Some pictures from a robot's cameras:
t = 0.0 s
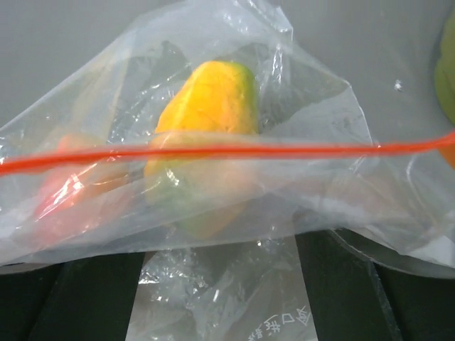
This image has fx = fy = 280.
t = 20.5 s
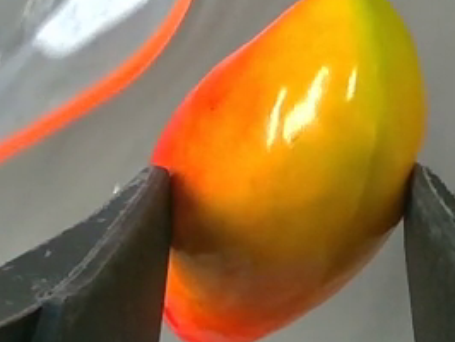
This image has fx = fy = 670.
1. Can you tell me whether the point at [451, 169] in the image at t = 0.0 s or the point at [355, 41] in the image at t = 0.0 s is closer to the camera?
The point at [451, 169] in the image at t = 0.0 s.
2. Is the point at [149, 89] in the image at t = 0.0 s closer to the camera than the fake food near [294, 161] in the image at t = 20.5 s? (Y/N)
N.
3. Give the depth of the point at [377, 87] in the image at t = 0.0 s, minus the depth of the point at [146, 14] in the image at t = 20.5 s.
-5.9 inches.
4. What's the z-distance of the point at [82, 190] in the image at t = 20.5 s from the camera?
13.0 inches.
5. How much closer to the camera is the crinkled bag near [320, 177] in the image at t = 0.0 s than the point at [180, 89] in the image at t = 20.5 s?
5.9 inches.
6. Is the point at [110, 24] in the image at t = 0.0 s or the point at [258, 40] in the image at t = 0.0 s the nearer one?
The point at [258, 40] in the image at t = 0.0 s.
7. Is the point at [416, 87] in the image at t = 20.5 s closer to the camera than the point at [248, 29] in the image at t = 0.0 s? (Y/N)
Y.
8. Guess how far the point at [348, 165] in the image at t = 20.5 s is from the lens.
4.8 inches.
